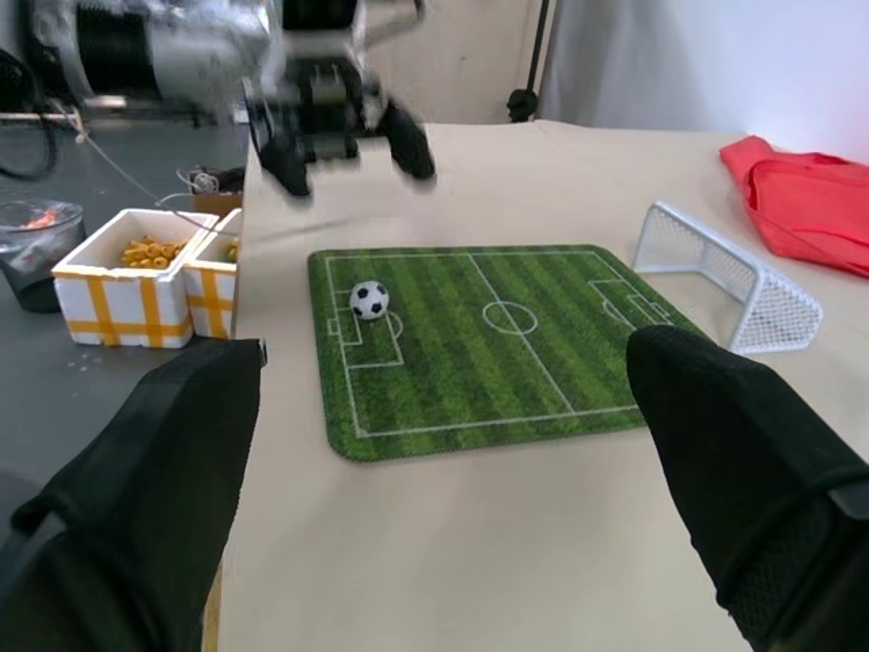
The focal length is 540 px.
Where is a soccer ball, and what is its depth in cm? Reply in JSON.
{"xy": [370, 298], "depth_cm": 31.1}
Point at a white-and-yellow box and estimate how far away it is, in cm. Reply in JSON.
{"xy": [113, 304], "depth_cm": 142.2}
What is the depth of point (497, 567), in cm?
18.8
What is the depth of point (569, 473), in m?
0.228
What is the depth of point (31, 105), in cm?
32.0
